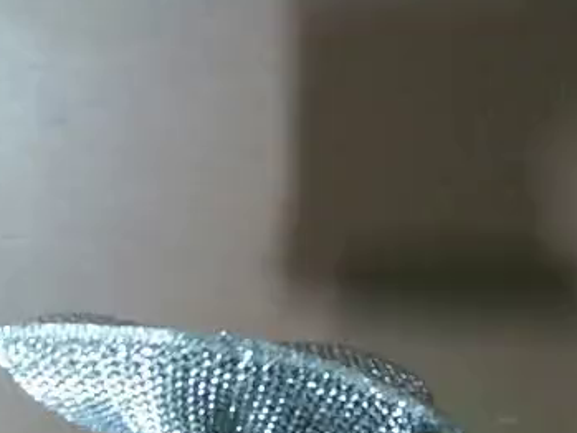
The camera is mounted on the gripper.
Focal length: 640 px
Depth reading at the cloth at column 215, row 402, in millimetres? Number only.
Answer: 122
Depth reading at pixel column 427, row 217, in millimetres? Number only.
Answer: 182
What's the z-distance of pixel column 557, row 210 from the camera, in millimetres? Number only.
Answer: 174
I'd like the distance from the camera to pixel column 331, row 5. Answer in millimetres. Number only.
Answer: 146
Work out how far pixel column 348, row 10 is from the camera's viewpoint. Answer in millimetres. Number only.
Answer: 146
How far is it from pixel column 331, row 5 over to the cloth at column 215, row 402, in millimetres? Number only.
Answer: 89
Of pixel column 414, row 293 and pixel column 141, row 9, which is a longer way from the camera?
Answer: pixel column 414, row 293
